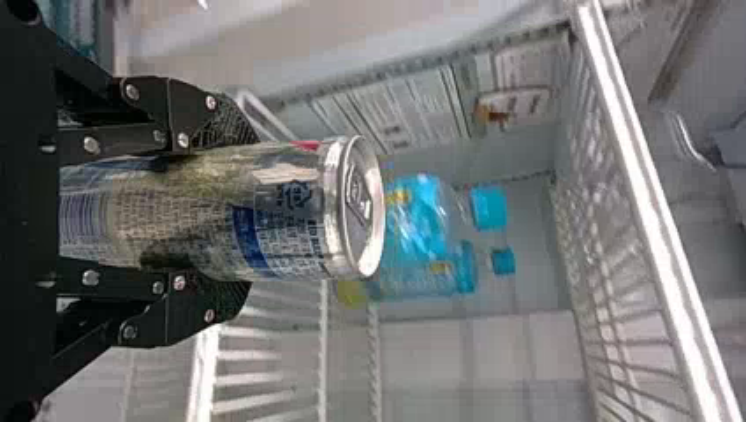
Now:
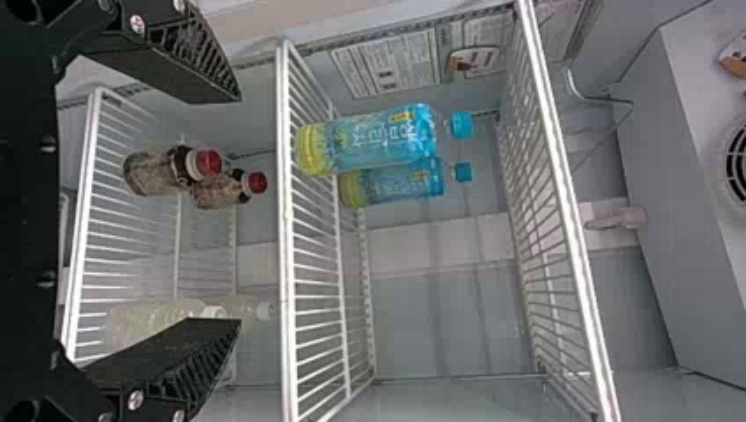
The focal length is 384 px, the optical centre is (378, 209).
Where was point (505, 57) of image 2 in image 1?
[560, 100]
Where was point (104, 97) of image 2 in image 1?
hidden
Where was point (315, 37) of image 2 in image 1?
[284, 85]
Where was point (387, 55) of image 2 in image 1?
[390, 105]
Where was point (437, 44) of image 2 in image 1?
[457, 88]
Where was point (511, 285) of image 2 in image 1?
[578, 418]
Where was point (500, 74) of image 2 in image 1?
[554, 124]
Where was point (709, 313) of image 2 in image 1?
out of view
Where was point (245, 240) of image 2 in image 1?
hidden
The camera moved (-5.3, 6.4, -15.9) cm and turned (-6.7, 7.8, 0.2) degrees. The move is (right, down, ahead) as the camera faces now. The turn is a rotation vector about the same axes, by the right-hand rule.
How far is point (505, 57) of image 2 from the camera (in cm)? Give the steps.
In image 1: (560, 100)
Lens distortion: small
With the camera's turn undone = (560, 100) rotated by (6.7, -7.8, -0.2) degrees = (505, 56)
Parallax in y = 56 - 57 = -1 px, too small to triangulate
Estimated depth ~ 54.9 cm
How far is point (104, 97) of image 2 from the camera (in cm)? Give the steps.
In image 1: hidden, so can't triangulate
Estimated depth ~ 54.6 cm
